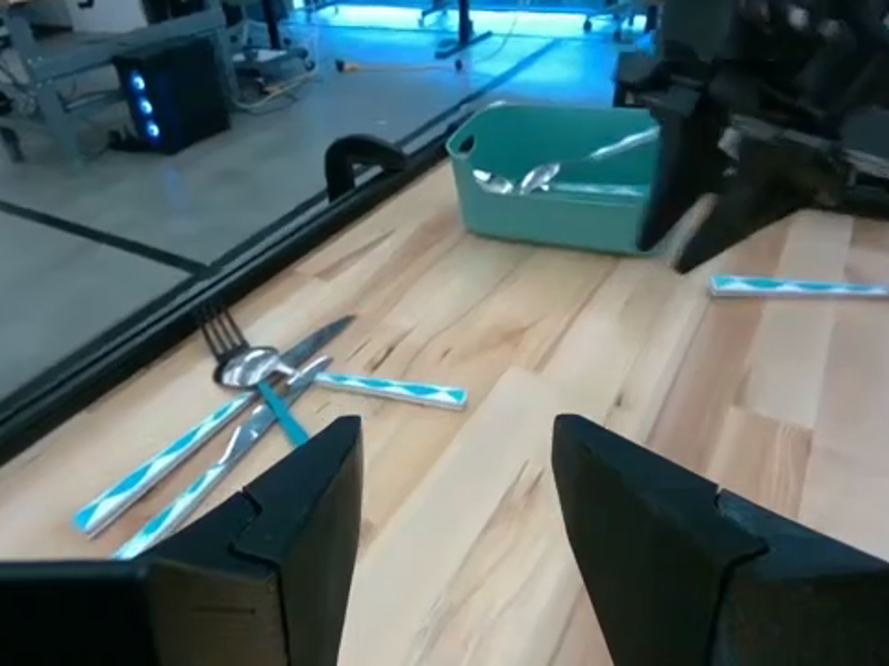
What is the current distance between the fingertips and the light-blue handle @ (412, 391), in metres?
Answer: 0.269
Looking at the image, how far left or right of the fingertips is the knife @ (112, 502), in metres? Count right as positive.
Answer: -0.168
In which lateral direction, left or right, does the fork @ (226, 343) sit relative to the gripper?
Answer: left
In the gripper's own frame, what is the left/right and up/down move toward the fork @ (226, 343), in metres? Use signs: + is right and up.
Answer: (-0.140, -0.097)
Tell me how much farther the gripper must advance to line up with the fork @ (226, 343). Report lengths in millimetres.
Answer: 313
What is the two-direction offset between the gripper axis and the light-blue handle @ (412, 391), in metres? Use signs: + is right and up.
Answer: (-0.006, -0.105)
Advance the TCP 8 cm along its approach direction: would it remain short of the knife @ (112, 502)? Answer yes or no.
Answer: Yes.
